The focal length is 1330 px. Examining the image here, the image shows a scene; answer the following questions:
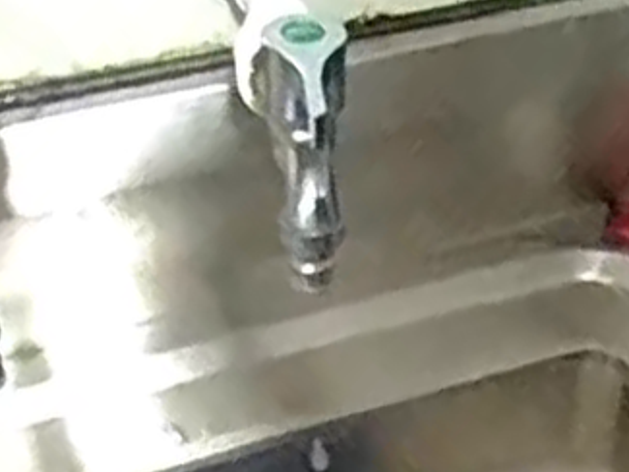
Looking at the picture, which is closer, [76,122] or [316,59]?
[316,59]

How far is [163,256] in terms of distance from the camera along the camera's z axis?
686 millimetres

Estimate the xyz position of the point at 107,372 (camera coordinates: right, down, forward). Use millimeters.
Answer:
(-107, 70, 706)

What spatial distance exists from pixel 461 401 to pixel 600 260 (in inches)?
4.25

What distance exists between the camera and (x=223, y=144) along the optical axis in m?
0.66

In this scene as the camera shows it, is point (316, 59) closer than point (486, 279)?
Yes

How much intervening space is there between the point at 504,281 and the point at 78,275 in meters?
0.22

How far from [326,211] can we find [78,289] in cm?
25.0

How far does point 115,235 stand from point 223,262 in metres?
0.06

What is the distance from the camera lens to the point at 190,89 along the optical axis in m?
0.65

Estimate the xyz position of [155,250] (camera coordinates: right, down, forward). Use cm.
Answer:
(-8.0, 0.7, 68.5)

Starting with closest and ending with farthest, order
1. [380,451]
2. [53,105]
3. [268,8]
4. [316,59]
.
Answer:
[316,59] → [268,8] → [53,105] → [380,451]

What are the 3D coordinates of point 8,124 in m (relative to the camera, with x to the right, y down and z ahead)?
(-0.143, -0.053, 0.642)

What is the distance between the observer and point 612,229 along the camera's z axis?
2.455 feet

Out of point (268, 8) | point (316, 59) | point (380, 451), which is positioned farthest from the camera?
point (380, 451)

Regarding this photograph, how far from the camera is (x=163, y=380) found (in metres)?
0.71

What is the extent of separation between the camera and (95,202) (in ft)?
2.21

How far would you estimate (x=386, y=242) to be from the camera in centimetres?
69.5

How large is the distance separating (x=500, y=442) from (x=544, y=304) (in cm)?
7.8

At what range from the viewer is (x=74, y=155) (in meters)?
0.66

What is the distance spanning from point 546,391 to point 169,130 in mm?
238

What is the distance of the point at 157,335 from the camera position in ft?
2.30

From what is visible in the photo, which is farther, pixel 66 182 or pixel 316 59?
pixel 66 182
